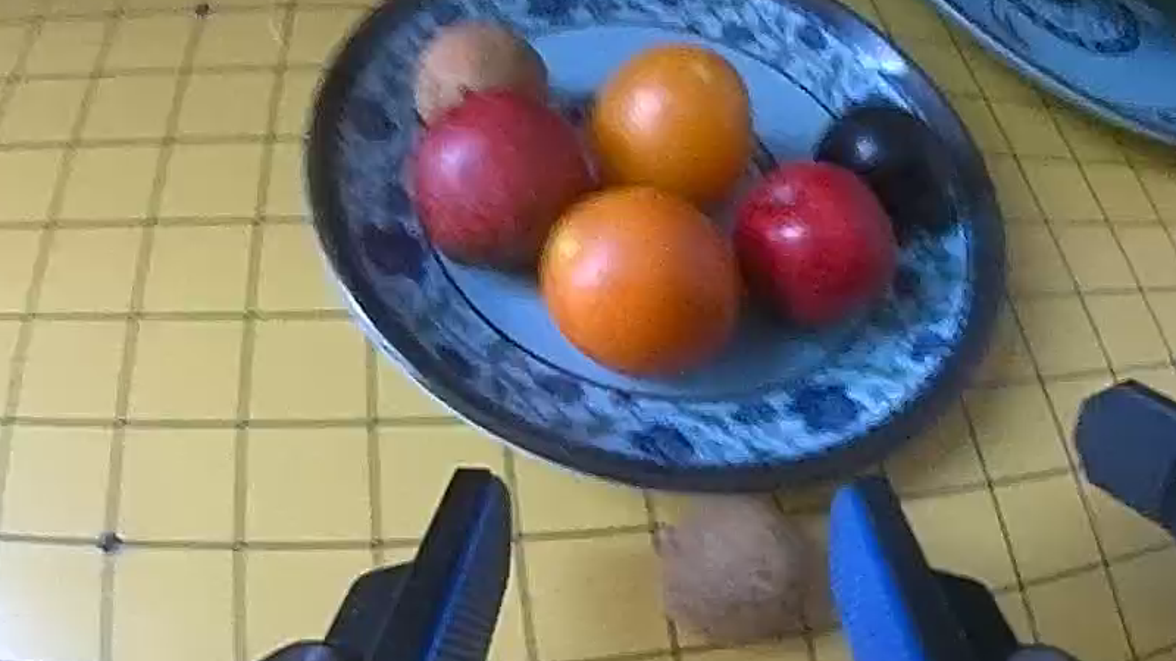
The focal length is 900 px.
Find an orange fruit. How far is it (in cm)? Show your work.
Location: (640, 278)
Endpoints: (569, 210), (714, 354)
Size in pixels = sqrt((714 - 569)^2 + (354 - 210)^2) = 204 px
Real size: about 3.4 cm
Depth = focal length * real size / size in pixels = 900 * 3.4 / 204 = 15.0 cm
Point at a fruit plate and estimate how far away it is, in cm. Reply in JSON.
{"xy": [787, 412], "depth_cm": 16.3}
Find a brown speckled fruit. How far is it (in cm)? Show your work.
Location: (468, 59)
Endpoints: (415, 78), (538, 57)
Size in pixels = sqrt((538 - 415)^2 + (78 - 57)^2) = 125 px
Real size: about 2.5 cm
Depth = focal length * real size / size in pixels = 900 * 2.5 / 125 = 18.0 cm
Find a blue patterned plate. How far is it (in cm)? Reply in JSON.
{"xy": [1081, 40], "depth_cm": 27.1}
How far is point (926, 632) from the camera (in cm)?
8.2
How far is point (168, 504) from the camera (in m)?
0.132
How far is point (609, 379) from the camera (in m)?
0.160
